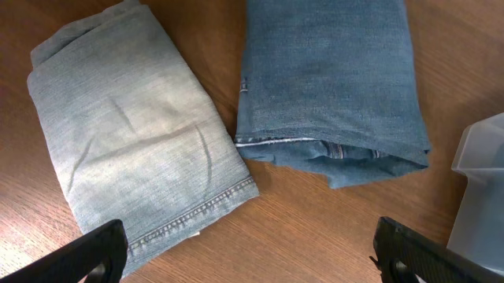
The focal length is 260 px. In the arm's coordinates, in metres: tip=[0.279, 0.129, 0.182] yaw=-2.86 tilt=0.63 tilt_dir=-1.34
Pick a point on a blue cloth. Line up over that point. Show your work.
Blue cloth: pixel (331, 123)
Where the gripper would land: (245, 203)
Gap right in the image ≈ 0.080 m
Gap up in the image ≈ 0.077 m
Image right, in the arm's axes = (cos(yaw), sin(yaw)) = (cos(-2.86), sin(-2.86)) = (-0.961, -0.278)
Image up, in the arm's axes = (-sin(yaw), cos(yaw)) = (0.278, -0.961)
Move = gap right * image right + gap up * image up = 0.080 * (-0.961, -0.278) + 0.077 * (0.278, -0.961) = (-0.055, -0.096) m
New position = tip + move = (0.279, 0.129) + (-0.055, -0.096) = (0.224, 0.033) m
Length of the move = sqrt((-0.055)^2 + (-0.096)^2) = 0.111 m
Already lined up (within 0.02 m)? 0.111 >= 0.02, so no
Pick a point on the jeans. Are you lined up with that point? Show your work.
Jeans: pixel (151, 168)
Where the gripper would land: (245, 203)
Gap right in the image ≈ -0.091 m
Gap up in the image ≈ 0.034 m
Image right, in the arm's axes = (cos(yaw), sin(yaw)) = (cos(-2.86), sin(-2.86)) = (-0.961, -0.278)
Image up, in the arm's axes = (-sin(yaw), cos(yaw)) = (0.278, -0.961)
Move = gap right * image right + gap up * image up = -0.091 * (-0.961, -0.278) + 0.034 * (0.278, -0.961) = (0.097, -0.007) m
New position = tip + move = (0.279, 0.129) + (0.097, -0.007) = (0.376, 0.122) m
Length of the move = sqrt(0.097^2 + (-0.007)^2) = 0.097 m
Lined up (within 0.02 m)? 0.097 >= 0.02, so no
